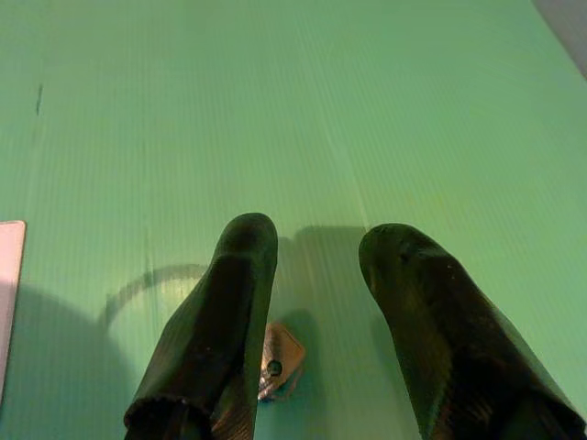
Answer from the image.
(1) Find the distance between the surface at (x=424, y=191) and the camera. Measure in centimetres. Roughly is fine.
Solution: Approx. 16 cm
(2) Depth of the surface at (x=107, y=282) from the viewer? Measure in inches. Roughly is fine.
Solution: Approx. 6 in
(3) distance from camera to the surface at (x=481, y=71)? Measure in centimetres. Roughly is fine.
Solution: Approx. 20 cm
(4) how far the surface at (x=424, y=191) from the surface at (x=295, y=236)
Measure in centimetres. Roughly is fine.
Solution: Approx. 6 cm
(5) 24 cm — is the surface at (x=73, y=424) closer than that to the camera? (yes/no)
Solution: Yes
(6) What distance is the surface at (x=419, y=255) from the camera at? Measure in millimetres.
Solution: Approx. 77 mm
